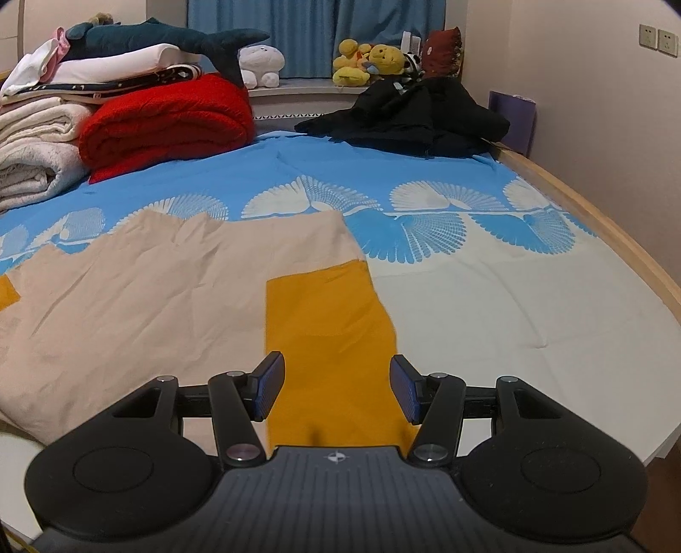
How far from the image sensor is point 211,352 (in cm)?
32.2

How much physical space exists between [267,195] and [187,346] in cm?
40.9

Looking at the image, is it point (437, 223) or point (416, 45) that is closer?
point (437, 223)

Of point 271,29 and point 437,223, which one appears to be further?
point 271,29

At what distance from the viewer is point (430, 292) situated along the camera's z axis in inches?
16.32

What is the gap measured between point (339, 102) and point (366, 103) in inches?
14.10

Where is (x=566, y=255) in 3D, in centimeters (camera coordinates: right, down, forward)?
(43.5, -6.1, 49.9)

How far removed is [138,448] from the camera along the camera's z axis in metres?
0.051

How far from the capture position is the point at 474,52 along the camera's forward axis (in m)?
1.129

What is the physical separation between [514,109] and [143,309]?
148.8 cm

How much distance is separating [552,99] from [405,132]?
0.790 m

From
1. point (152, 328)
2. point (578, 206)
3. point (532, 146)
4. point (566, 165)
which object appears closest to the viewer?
point (152, 328)

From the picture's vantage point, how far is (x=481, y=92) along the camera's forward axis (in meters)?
1.253

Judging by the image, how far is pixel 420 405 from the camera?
0.092 metres

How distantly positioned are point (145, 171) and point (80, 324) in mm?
668

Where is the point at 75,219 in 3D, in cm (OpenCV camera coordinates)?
(-67.5, -17.5, 59.4)

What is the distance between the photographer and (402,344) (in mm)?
346

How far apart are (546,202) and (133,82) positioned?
1288mm

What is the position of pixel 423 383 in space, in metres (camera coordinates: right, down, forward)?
(0.028, 0.032, 0.100)

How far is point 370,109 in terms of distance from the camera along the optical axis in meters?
0.967

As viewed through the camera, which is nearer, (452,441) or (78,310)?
(452,441)

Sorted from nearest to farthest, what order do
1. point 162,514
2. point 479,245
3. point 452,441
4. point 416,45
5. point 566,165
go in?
point 162,514 < point 452,441 < point 479,245 < point 566,165 < point 416,45

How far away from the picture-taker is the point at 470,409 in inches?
3.40
